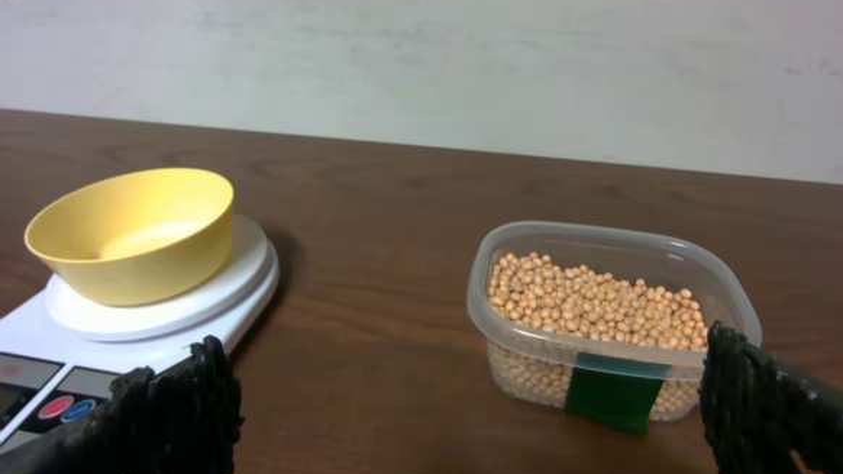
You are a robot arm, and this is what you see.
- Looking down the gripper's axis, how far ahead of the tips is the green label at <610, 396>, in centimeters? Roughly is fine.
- It's 12 cm.
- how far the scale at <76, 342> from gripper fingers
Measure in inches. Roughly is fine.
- Around 12 in, I'd say.
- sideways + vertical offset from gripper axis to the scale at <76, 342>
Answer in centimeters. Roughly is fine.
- You'd move 24 cm left and 12 cm down.
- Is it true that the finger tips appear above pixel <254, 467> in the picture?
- Yes.
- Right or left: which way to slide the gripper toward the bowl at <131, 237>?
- Left, that's it.
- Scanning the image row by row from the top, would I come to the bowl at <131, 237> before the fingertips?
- Yes.
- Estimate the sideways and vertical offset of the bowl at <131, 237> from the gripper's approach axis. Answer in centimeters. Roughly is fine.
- Go 24 cm left and 8 cm down.
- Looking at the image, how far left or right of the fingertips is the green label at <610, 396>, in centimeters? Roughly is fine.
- About 8 cm right, I think.
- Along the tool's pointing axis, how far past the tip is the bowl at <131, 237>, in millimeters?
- Estimated 235 mm.
